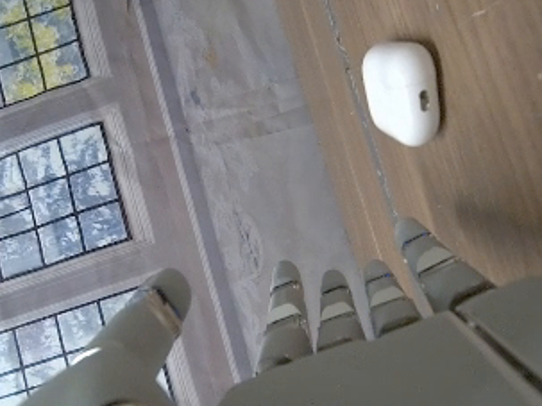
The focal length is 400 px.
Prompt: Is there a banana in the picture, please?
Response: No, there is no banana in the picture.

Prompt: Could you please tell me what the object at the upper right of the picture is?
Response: A white earbud case

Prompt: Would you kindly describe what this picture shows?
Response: A grey robotic hand reaches into view near a small white rounded case on a wood-look surface, with a pale wall and paned windows to the left.

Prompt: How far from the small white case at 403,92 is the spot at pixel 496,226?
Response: ~7.0 centimetres

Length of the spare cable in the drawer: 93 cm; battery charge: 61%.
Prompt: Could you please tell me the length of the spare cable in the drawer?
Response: The spare cable in the drawer is 93 cm long.

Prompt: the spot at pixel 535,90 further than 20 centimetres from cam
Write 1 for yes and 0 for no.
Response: 0

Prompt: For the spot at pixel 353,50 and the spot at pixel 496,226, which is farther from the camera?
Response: the spot at pixel 353,50

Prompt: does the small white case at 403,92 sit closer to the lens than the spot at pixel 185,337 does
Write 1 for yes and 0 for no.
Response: 1

